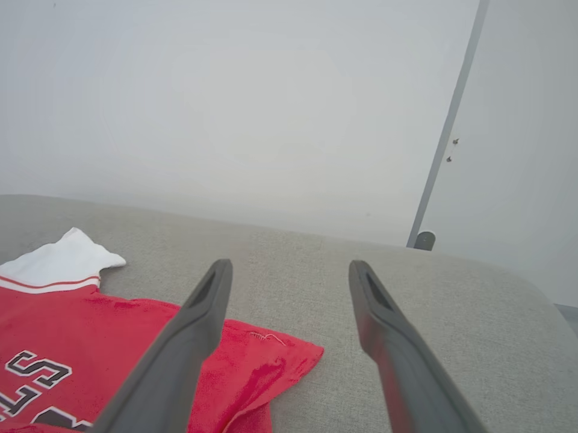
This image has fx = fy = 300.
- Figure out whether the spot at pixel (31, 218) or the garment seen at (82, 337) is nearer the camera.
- the garment seen at (82, 337)
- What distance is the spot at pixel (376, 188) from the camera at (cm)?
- 63.4 centimetres
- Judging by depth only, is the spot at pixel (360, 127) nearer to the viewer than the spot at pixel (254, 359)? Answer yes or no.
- no
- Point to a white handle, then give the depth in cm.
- no white handle visible
